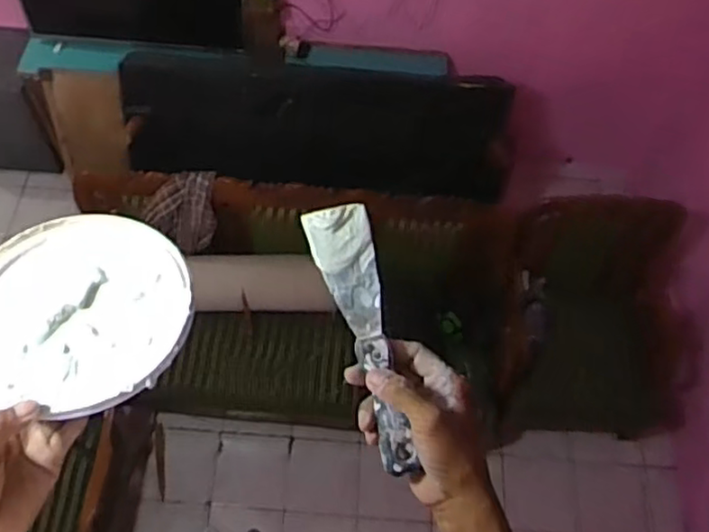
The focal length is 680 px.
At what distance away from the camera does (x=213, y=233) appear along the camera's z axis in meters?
2.787

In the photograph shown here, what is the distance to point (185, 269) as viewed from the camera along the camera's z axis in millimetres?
552

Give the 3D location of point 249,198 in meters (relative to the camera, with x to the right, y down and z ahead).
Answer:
(-0.420, -0.270, 2.706)

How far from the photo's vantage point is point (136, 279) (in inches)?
21.78

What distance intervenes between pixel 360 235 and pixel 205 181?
2.253 metres

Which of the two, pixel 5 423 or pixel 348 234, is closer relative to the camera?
pixel 5 423

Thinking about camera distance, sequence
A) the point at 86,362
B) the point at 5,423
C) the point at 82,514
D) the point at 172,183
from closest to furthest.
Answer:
the point at 5,423, the point at 86,362, the point at 82,514, the point at 172,183

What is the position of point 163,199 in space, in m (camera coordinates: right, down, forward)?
(-0.769, -0.267, 2.693)

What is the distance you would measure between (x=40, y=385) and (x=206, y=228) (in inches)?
91.22

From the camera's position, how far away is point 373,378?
0.490 m

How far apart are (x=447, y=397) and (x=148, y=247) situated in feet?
0.902

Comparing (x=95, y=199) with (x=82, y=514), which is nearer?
(x=82, y=514)

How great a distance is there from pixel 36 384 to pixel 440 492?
0.998 feet

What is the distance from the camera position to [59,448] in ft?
1.649

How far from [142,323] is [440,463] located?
251mm

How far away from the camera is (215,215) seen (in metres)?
2.751

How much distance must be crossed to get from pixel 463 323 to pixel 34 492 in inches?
92.23

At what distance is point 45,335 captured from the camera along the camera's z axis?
51.6 centimetres

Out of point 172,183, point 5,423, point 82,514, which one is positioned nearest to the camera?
point 5,423

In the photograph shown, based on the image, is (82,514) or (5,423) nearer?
(5,423)

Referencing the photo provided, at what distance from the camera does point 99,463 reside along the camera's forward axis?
7.735ft

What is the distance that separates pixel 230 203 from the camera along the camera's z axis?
2718 millimetres

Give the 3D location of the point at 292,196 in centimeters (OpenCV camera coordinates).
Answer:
(-24.7, -27.7, 267.5)
